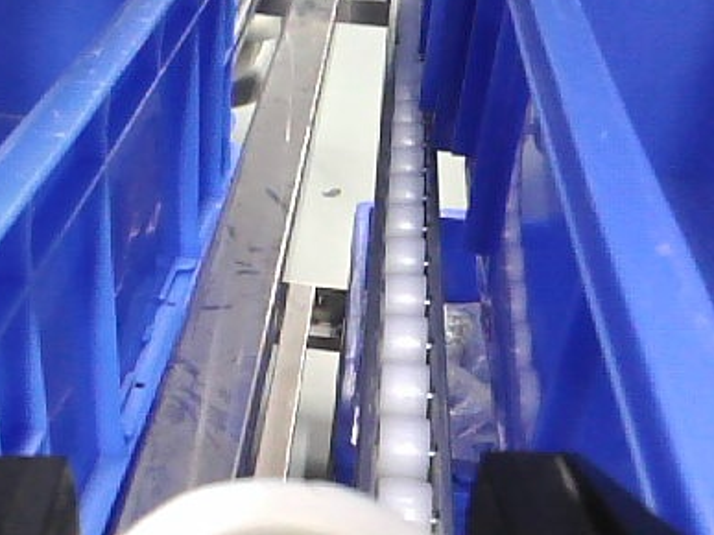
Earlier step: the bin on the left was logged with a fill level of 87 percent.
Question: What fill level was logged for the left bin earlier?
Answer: The left bin was logged at 87 percent full.

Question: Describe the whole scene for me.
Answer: The camera looks down between blue bins on the left and right. Between them run a scuffed metal rail and a line of small white rollers. Below, there is a pale floor and another blue container with something clear and crinkled near it, and a blurry white shape sits at the bottom edge of the view.

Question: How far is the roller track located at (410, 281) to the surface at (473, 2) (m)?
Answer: About 0.17 m

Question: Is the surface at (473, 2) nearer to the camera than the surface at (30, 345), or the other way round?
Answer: The surface at (30, 345)

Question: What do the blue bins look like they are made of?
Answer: They look like they are made of hard plastic.

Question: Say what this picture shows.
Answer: It shows a gap between blue plastic bins, with a metal rail and a strip of white rollers running through it.

